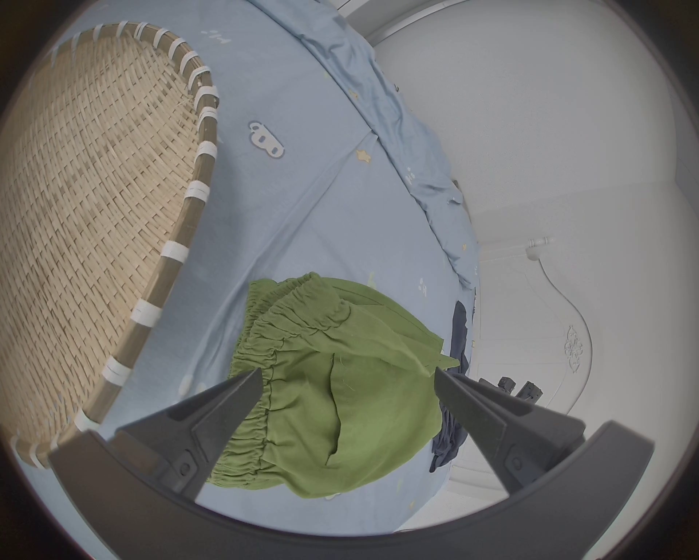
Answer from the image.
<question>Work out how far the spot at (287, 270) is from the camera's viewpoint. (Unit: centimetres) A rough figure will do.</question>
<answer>About 18 cm from the camera.</answer>
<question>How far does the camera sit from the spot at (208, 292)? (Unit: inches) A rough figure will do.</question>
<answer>5 in or so.</answer>
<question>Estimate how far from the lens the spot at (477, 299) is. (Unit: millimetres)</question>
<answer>Somewhere near 1021 mm.</answer>
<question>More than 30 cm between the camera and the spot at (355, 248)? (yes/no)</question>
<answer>No.</answer>
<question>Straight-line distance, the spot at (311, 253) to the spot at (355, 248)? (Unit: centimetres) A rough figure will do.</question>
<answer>I get 7 cm.</answer>
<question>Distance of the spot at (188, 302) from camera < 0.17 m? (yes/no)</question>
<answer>Yes.</answer>
